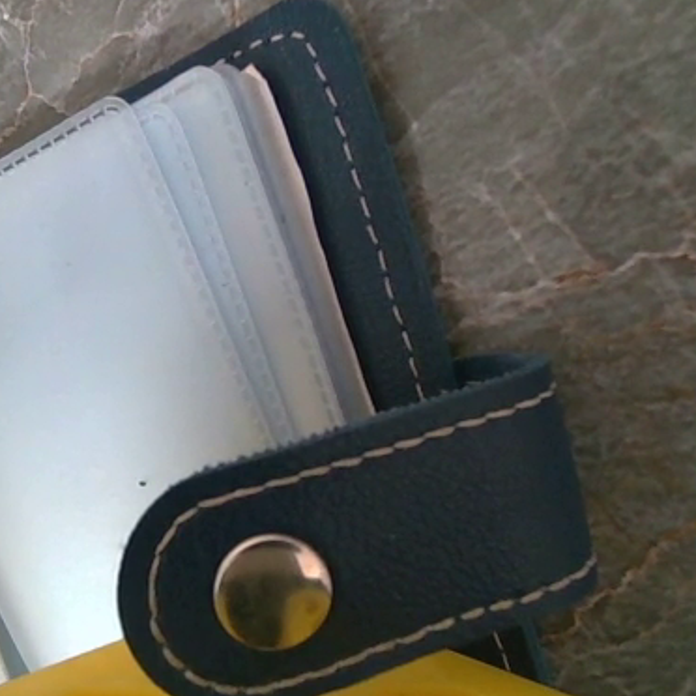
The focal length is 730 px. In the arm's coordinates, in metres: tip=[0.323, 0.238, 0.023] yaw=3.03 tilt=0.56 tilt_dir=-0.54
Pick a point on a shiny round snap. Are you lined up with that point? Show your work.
Shiny round snap: at (270, 582)
Going straight down, the gripper lands at: (296, 614)
Offset right in the image ~ 0.015 m (as if seen from straight overhead; perspective puts the point's pixel left of the landing spot)
Offset up in the image ~ 0.026 m
Image right, in the arm's axes = (cos(yaw), sin(yaw)) = (cos(3.03), sin(3.03)) = (-0.994, 0.111)
Image up, in the arm's axes = (-sin(yaw), cos(yaw)) = (-0.111, -0.994)
Move = offset right * image right + offset up * image up = 0.015 * (-0.994, 0.111) + 0.026 * (-0.111, -0.994) = (-0.018, -0.024) m
New position = tip + move = (0.323, 0.238) + (-0.018, -0.024) = (0.305, 0.214) m
Distance to move = sqrt((-0.018)**2 + (-0.024)**2) = 0.030 m
Lined up (within 0.02 m)? 0.030 >= 0.02, so no
